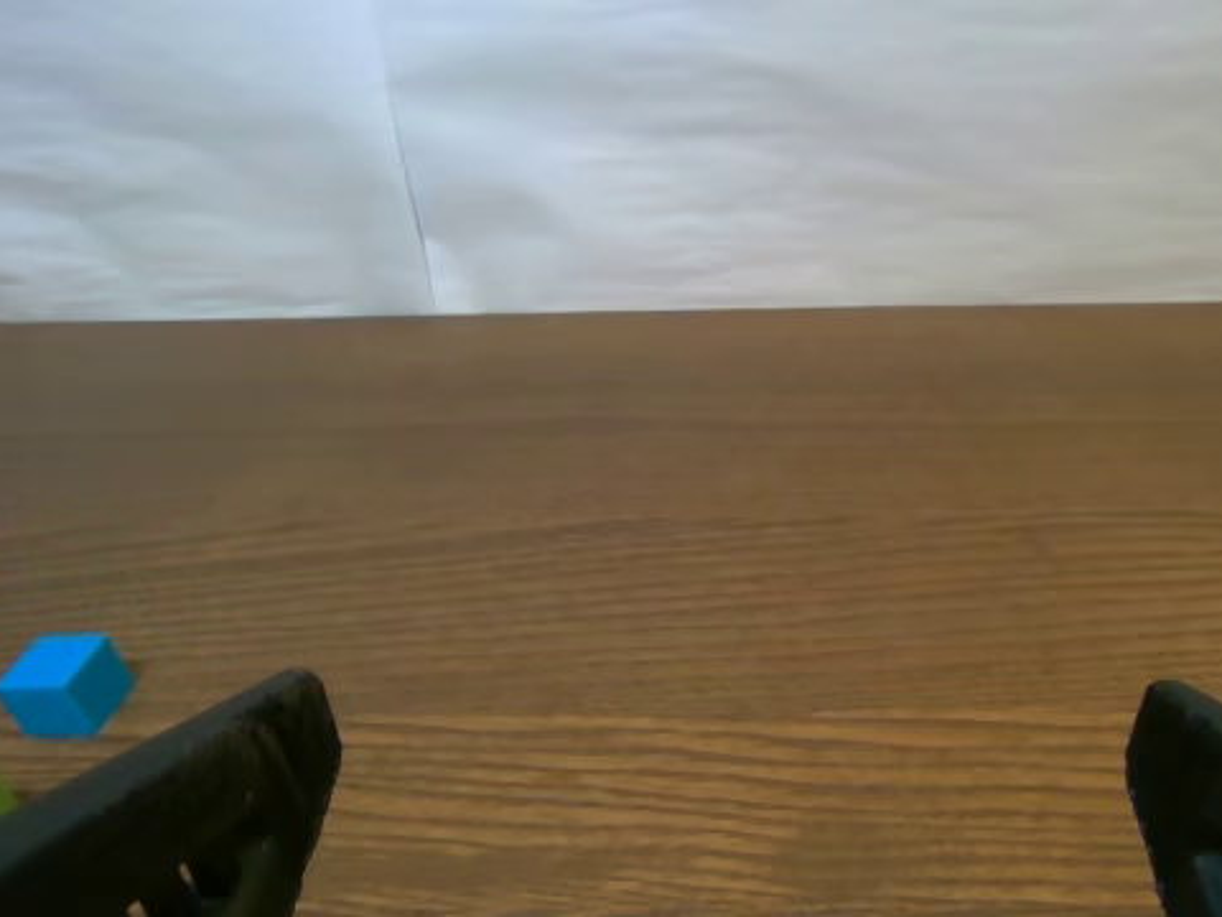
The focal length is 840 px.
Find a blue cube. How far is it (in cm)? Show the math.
Pixel: (64, 686)
Edge pixels: (64, 632), (64, 737)
Size in the image = 737 - 632 = 105 px
True size ~ 3.9 cm
Depth = focal length * true size / size in the image = 840 * 3.9 / 105 = 31.2 cm
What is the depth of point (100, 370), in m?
0.573
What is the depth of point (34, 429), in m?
0.508
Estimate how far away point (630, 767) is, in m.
0.290
